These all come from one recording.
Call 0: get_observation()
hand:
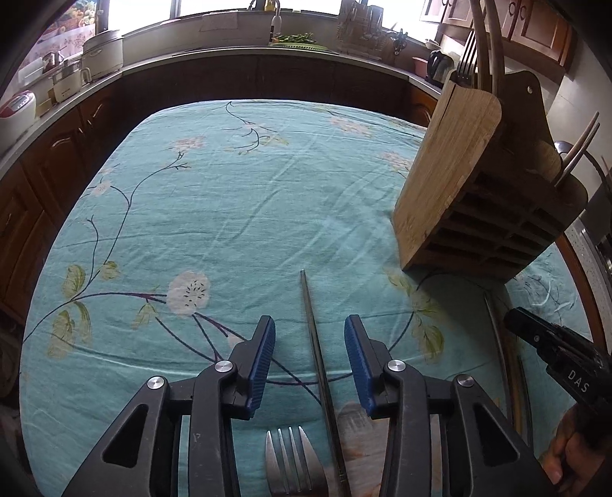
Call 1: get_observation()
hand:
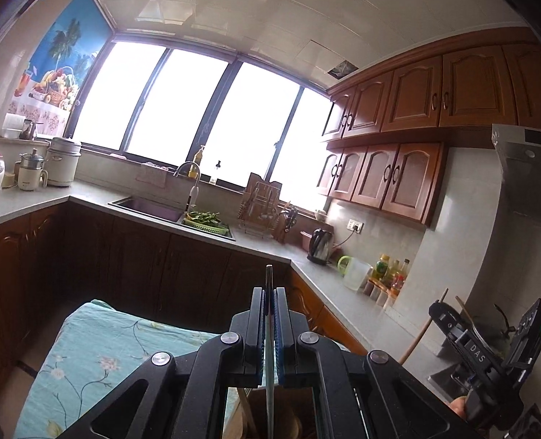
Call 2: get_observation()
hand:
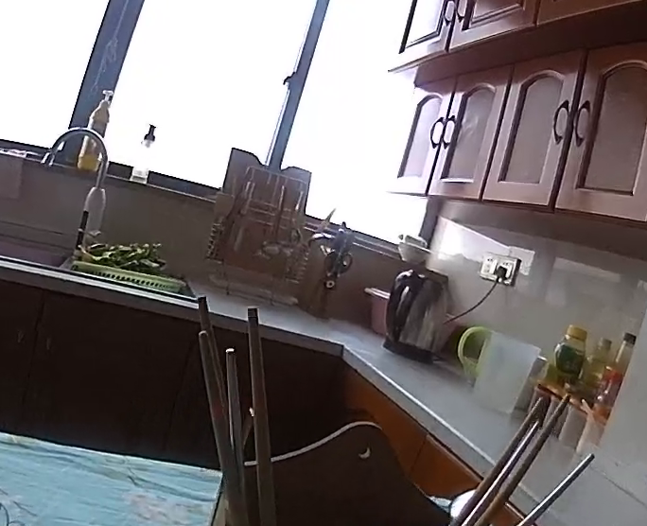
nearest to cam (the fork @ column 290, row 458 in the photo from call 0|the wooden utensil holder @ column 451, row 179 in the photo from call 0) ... The fork
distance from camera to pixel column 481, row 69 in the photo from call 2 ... 176.9 centimeters
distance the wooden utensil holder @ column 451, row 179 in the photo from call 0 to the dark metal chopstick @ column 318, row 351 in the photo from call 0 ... 13.4 centimeters
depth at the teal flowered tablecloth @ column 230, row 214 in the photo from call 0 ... 18.5 centimeters
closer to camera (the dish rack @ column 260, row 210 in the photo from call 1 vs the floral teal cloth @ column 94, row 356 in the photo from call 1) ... The floral teal cloth
